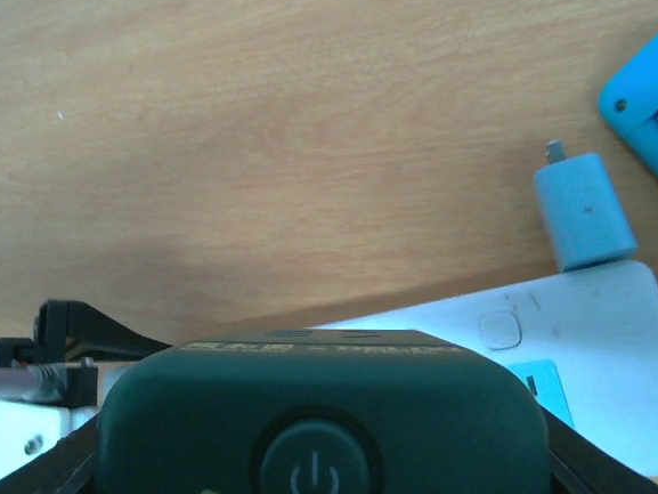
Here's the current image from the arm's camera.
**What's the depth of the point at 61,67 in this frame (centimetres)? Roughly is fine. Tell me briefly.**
About 43 cm from the camera.

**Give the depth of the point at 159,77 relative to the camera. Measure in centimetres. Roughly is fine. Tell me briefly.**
Somewhere near 36 cm.

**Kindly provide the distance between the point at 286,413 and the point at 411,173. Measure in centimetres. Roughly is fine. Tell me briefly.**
Roughly 21 cm in a straight line.

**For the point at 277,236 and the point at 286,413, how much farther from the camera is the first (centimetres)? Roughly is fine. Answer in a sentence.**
It's 22 cm deeper.

